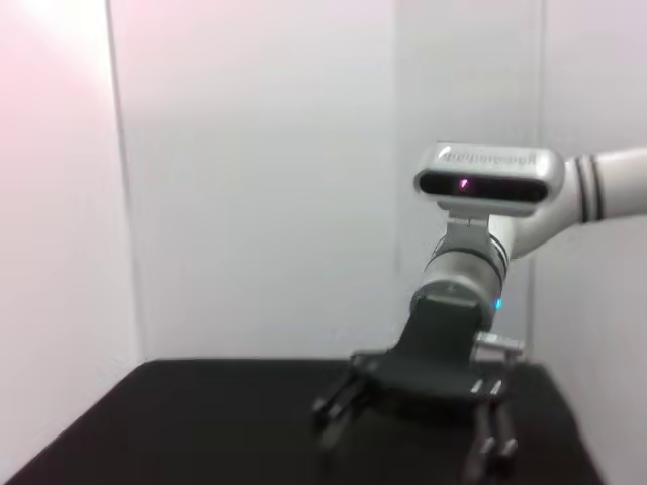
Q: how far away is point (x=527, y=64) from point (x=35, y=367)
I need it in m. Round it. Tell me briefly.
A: About 0.76 m, straight-line.
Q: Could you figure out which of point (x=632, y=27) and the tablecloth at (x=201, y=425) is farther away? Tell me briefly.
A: Point (x=632, y=27) is the more distant one.
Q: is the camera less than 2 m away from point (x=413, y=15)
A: Yes.
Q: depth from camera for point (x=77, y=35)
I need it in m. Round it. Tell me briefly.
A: Somewhere near 0.79 m.
